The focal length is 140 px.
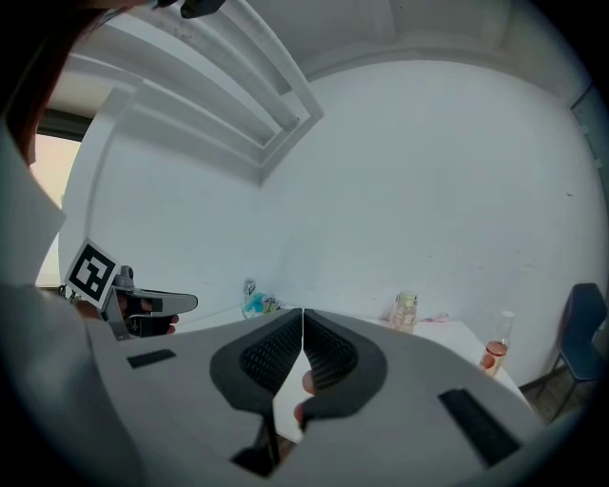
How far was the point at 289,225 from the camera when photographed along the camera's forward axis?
0.887 metres

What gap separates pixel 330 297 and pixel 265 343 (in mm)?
754

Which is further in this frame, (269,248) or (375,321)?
(269,248)

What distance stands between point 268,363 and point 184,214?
0.779m

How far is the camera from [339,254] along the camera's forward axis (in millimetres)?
741

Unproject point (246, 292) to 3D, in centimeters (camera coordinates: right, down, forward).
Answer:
(-36.3, 32.2, 83.5)

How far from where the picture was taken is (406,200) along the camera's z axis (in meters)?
0.593

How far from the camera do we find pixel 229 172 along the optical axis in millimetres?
798

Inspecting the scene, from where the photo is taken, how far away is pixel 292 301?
0.863 m

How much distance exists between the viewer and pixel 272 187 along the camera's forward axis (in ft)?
3.162

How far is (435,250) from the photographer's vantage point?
20.83 inches

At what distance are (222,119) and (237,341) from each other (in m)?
1.181

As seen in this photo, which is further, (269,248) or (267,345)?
(269,248)

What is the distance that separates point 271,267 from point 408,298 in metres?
0.786

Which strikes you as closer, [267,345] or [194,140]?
[267,345]

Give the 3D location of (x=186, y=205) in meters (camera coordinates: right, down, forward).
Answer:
(-0.577, -0.170, 0.579)

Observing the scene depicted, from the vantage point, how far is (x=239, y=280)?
839 mm

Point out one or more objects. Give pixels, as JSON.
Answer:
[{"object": "clear glass", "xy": [405, 310]}]
